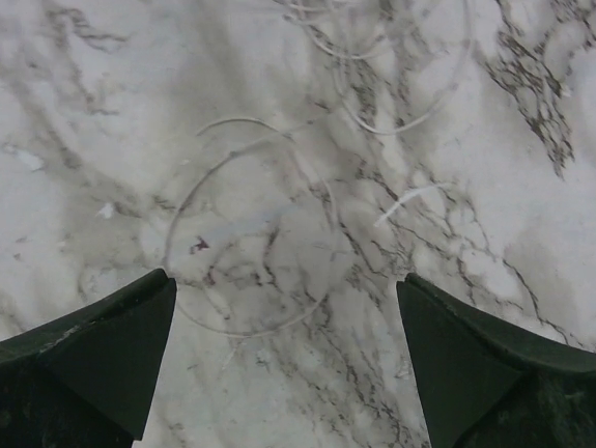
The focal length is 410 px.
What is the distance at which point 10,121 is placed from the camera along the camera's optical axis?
18.5 centimetres

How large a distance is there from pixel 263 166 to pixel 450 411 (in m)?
0.13

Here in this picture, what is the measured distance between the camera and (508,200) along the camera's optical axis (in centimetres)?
18.7

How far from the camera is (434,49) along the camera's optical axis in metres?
0.18

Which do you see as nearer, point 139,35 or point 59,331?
point 59,331

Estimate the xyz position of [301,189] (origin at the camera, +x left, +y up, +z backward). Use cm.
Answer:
(-0.1, 1.6, -18.7)

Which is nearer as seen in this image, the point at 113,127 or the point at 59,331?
the point at 59,331

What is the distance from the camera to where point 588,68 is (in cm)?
18.0

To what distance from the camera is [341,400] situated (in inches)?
7.83

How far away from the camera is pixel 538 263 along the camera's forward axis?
190 mm

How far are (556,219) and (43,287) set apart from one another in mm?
246

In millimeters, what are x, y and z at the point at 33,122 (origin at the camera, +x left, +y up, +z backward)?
(121, 46, -185)

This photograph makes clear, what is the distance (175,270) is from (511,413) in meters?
0.16

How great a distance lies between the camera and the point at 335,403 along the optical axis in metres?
0.20

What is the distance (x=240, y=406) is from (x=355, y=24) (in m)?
0.19

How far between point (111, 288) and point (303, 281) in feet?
0.30

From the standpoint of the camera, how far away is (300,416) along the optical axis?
0.656 ft

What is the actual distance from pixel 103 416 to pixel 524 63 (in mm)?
207

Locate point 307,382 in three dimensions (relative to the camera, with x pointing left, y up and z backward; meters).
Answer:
(-0.005, -0.078, -0.198)

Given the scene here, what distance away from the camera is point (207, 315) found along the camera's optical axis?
19.5 centimetres

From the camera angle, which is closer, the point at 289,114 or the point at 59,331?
the point at 59,331
